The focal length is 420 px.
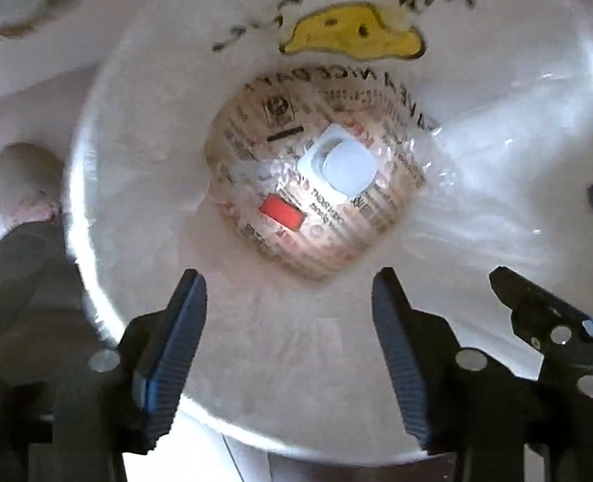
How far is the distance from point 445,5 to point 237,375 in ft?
0.73

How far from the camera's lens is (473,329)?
24.4 cm

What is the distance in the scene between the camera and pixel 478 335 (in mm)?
237

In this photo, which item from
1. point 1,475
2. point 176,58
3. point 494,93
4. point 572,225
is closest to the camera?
point 1,475

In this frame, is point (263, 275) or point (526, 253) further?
point (263, 275)

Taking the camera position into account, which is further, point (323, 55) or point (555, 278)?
point (323, 55)

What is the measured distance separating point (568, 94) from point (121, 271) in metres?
0.22

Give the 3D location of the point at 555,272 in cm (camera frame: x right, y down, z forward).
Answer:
(14.5, 2.3, 20.5)

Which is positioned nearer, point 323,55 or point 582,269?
point 582,269

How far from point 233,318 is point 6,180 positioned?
11.32 inches

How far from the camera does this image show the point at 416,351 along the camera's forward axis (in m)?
0.09

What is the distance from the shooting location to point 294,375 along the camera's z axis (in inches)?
8.81

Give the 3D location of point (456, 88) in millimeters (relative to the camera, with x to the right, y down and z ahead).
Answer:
(108, -99, 254)

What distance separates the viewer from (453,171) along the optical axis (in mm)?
302

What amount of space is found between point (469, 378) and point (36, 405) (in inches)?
3.49

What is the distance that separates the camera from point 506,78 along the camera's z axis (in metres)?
0.20

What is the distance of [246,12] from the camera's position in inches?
7.42

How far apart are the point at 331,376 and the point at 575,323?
0.15 meters

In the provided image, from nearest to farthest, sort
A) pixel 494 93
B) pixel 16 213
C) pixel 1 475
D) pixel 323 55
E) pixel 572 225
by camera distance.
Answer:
pixel 1 475 → pixel 572 225 → pixel 494 93 → pixel 323 55 → pixel 16 213

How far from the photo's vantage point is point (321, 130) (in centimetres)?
40.4

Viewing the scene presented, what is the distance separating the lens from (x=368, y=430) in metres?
0.19

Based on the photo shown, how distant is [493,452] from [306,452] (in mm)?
124

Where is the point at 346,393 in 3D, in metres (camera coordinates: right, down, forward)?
(0.027, 0.084, 0.219)
